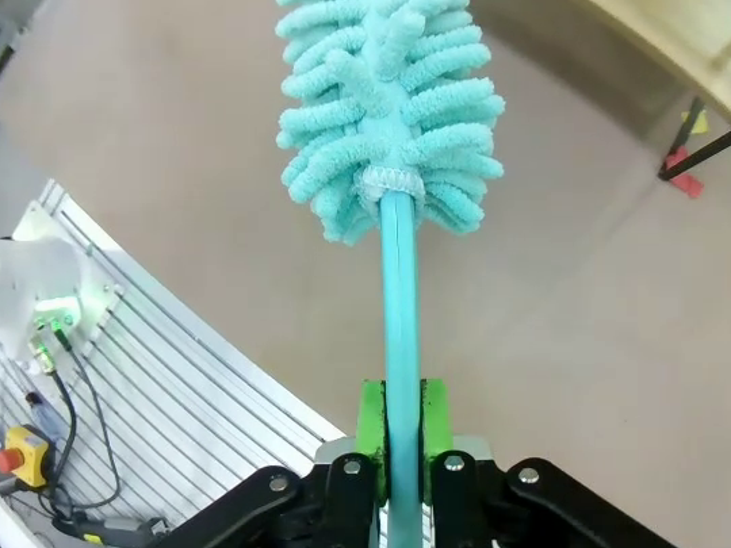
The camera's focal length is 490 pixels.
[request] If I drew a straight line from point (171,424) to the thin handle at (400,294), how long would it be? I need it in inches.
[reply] About 24.4 inches.
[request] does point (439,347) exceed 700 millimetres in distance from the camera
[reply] Nope.
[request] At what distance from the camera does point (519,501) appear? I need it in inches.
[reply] About 3.7 inches.
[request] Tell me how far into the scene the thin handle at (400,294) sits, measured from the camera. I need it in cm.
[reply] About 12.8 centimetres.
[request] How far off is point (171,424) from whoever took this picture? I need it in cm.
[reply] About 63.9 centimetres.
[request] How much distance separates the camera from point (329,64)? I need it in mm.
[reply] About 132 millimetres.
